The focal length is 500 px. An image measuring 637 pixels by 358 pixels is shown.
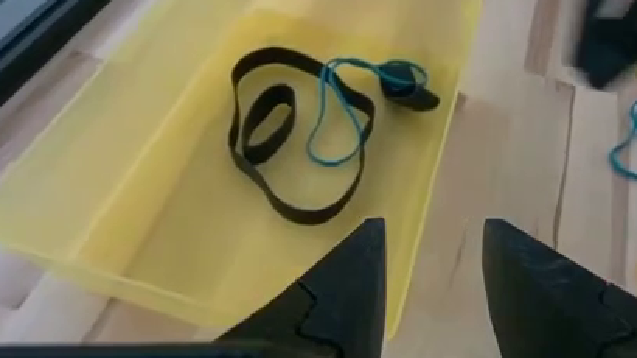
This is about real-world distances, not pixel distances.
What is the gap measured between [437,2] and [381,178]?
134mm

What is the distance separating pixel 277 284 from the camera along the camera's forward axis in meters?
0.283

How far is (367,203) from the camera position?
30.8 centimetres

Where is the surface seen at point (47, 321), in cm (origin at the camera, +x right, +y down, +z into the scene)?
(-13.4, 7.1, 27.7)

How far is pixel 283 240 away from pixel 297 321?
0.233m

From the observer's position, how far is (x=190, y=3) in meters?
0.348

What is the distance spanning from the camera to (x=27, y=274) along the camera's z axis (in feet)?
0.951

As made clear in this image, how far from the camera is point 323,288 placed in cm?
7.3

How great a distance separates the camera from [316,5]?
38.6cm

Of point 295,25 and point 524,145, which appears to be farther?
point 295,25

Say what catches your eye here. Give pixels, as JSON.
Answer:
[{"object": "blue band", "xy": [342, 89]}]

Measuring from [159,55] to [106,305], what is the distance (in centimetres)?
15.4

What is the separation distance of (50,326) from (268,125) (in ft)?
0.521

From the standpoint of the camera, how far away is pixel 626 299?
0.065 meters

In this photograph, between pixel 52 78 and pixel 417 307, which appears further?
pixel 52 78

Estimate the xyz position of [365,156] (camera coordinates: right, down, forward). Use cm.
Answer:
(3.1, -1.5, 32.6)

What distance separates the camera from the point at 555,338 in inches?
2.65

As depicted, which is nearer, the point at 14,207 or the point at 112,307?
the point at 14,207
